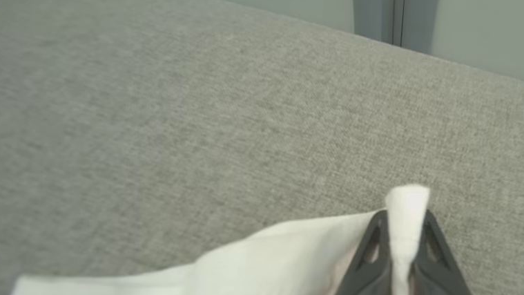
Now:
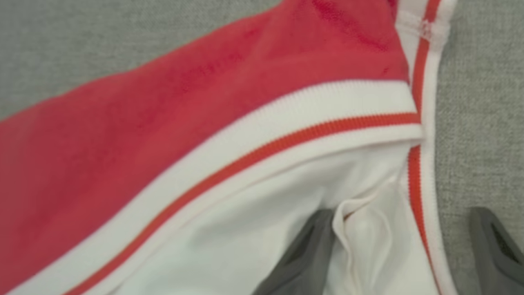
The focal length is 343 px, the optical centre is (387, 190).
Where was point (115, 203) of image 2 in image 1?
out of view
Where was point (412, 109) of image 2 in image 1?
moved
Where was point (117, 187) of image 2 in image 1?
out of view
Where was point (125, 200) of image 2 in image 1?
out of view
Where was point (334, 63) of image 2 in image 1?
out of view
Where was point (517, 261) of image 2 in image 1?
on the gripper
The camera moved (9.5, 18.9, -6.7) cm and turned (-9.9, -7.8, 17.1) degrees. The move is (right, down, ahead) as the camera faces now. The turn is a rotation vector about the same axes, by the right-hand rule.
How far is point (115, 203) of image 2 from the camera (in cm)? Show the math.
Same point in image 1: out of view, so can't triangulate
Depth by eye: about 10.6 cm
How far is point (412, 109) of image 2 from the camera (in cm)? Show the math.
Same point in image 1: it moved, so can't triangulate
Depth by eye: about 9.8 cm
